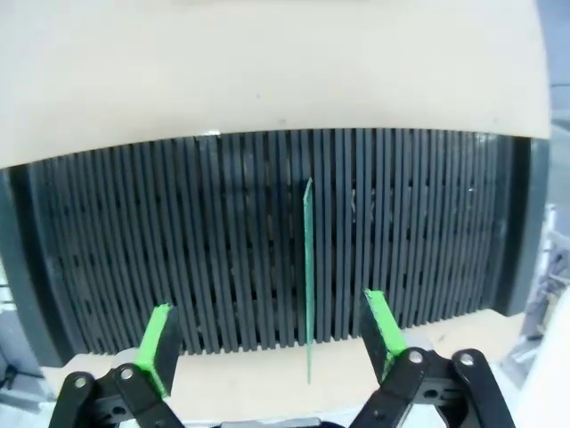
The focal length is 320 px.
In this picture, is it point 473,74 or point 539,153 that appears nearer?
point 539,153

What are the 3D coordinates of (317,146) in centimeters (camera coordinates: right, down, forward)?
(2.2, -5.3, 22.3)

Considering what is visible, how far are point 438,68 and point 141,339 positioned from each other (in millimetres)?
348

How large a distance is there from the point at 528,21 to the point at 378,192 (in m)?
0.285

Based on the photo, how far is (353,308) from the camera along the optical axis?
0.263 metres

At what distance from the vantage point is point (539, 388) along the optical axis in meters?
0.404

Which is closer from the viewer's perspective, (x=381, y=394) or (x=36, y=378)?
(x=381, y=394)

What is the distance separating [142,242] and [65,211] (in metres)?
0.070

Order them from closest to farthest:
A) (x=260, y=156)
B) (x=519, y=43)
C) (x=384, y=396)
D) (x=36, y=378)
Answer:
(x=384, y=396), (x=260, y=156), (x=519, y=43), (x=36, y=378)

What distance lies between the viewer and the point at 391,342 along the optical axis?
0.099m

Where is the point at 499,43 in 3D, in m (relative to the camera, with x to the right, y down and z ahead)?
(0.214, -0.179, 0.237)

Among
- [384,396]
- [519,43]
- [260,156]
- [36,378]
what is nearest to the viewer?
[384,396]

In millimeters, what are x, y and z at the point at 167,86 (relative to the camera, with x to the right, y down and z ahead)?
(-90, -103, 218)

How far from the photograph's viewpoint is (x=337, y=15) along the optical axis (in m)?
0.219

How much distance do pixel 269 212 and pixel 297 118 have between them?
0.247 ft

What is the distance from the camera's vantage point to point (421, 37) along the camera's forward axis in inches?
9.04

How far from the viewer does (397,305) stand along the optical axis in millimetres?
265

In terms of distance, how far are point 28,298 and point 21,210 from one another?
0.235 feet

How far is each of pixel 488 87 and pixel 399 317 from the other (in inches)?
9.28

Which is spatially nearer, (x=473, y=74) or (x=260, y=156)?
(x=260, y=156)

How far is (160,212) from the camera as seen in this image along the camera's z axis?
22.3 centimetres

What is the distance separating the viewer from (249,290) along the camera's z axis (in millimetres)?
244

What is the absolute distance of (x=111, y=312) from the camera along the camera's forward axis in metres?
0.234
